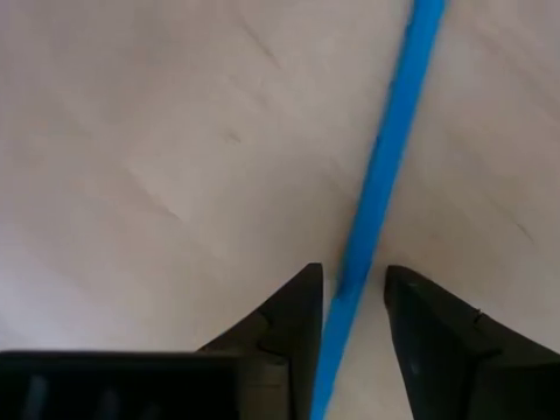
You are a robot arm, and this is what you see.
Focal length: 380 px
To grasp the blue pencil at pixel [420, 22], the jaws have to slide right.
